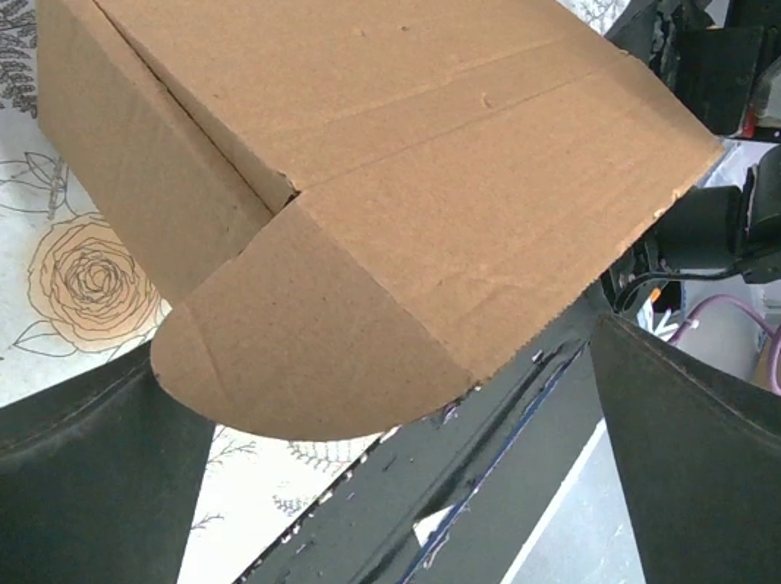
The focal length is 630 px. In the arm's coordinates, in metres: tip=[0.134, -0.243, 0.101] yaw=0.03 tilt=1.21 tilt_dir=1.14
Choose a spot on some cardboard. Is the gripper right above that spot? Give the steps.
Cardboard: at (375, 155)
Where the gripper would land: (202, 321)
Gap right in the image ≈ -0.021 m, ignoring height (the point only appears right of the landing spot because of the viewpoint)
Gap up in the image ≈ 0.036 m
Image right, in the arm's axes = (cos(yaw), sin(yaw)) = (cos(0.03), sin(0.03)) = (1.000, 0.030)
Image up, in the arm's axes = (-sin(yaw), cos(yaw)) = (-0.030, 1.000)
Move = gap right × image right + gap up × image up = -0.021 × (1.000, 0.030) + 0.036 × (-0.030, 1.000) = (-0.022, 0.035) m
Goal = tip + move = (0.134, -0.243) + (-0.022, 0.035) = (0.112, -0.208) m
Distance to move = √((-0.022)² + 0.035²) = 0.041 m
Lined up (within 0.02 m)? 0.041 ≥ 0.02, so no
